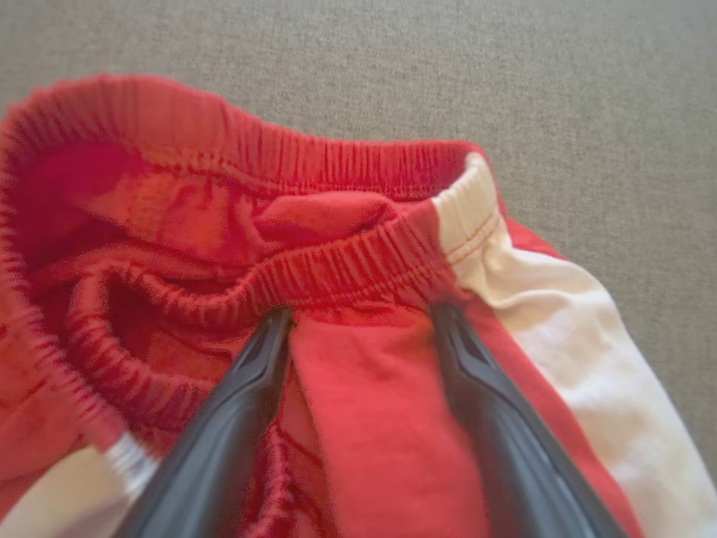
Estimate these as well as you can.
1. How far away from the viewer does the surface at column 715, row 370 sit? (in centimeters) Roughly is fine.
That's 11 cm.
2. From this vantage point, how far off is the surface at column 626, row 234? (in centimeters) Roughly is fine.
Looks like 11 cm.
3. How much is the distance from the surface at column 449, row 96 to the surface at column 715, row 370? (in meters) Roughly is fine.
My estimate is 0.12 m.
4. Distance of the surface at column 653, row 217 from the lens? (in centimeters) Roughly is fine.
The surface at column 653, row 217 sits about 12 cm away.
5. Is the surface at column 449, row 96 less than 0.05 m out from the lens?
No
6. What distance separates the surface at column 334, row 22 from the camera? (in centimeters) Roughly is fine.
12 cm from the camera.
